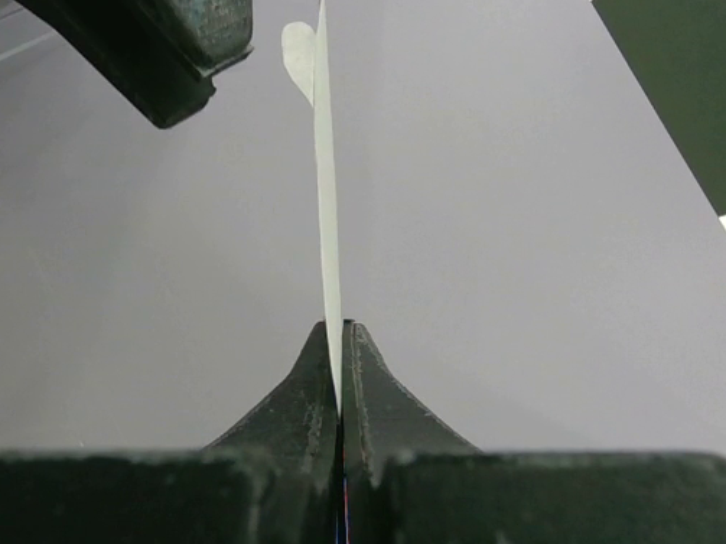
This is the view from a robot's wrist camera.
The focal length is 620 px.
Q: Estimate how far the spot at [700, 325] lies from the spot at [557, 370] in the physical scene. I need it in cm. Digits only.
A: 17.4
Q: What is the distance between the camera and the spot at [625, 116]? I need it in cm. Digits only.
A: 72.4
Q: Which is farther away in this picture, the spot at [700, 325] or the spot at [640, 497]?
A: spot at [700, 325]
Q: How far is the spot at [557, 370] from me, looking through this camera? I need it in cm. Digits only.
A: 68.1
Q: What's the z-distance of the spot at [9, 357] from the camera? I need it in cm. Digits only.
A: 63.0
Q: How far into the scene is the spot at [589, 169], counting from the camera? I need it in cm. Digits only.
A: 71.2
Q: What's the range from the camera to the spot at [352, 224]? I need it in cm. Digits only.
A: 67.8
